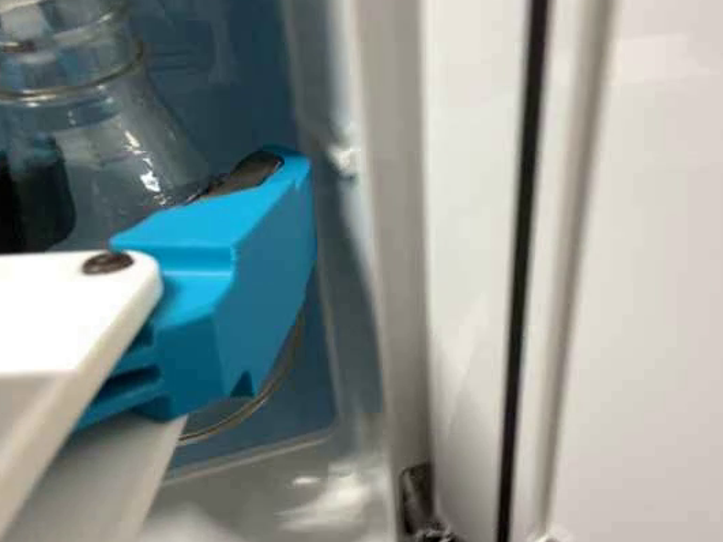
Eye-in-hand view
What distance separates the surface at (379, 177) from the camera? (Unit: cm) Looks like 16.0cm.
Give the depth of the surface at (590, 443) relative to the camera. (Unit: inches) Roughly 5.8in from the viewpoint.
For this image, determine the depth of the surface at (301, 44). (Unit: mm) Close to 185mm.
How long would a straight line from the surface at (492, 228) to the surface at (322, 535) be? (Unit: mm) I get 159mm.
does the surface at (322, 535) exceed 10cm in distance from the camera yes
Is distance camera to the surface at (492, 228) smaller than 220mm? yes
